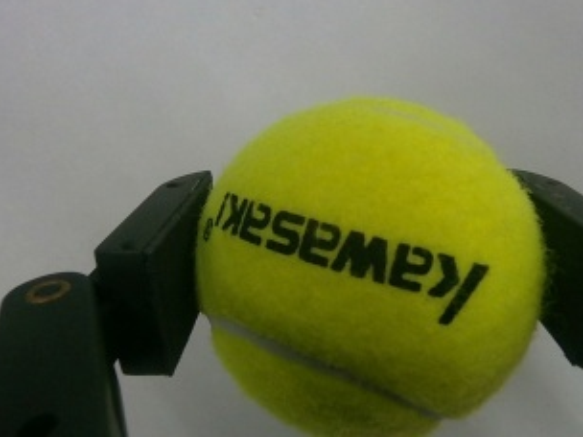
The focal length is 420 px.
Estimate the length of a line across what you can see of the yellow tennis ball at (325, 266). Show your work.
Physical span ≈ 6.5 cm
Edge pixels: (198, 266), (543, 266)
Apparent span = 543 - 198 = 345 px
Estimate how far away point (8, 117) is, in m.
0.173
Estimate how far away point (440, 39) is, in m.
0.152
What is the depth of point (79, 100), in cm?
17.0
